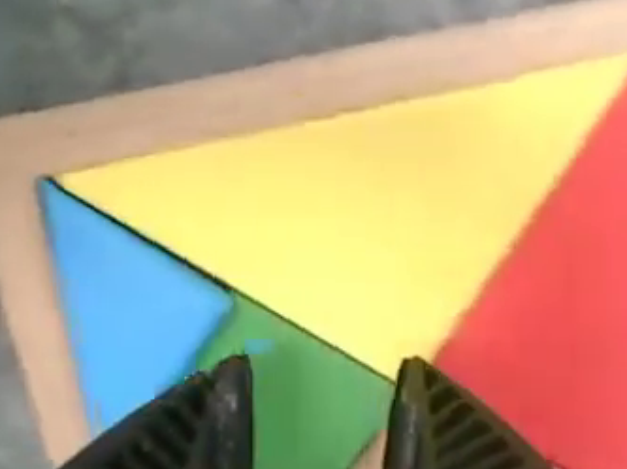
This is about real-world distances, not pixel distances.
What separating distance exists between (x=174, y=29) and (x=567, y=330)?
0.085 metres

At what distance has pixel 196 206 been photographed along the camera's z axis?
5.24 inches

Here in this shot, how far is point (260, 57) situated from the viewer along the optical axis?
13.9cm

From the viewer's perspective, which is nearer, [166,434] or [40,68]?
[166,434]

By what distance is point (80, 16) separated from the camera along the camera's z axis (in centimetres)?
13.2

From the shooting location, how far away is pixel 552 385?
0.497ft

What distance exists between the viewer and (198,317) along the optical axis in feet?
0.443

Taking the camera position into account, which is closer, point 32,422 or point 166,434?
point 166,434

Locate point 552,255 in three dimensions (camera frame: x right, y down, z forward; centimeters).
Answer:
(4.1, 0.4, 14.6)

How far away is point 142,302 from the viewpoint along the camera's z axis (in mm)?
133

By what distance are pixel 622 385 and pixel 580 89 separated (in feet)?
0.179

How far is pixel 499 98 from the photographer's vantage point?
0.140 metres

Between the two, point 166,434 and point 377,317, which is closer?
point 166,434

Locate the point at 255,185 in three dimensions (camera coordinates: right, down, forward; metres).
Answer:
(-0.009, -0.008, 0.134)

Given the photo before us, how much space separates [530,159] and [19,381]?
0.093 m

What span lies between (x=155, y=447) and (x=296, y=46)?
0.228ft

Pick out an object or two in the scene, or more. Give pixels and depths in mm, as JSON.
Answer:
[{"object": "yellow triangle", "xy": [362, 221], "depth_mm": 139}, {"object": "red triangle", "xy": [588, 307], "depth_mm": 150}]

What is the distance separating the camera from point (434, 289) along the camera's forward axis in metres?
0.144
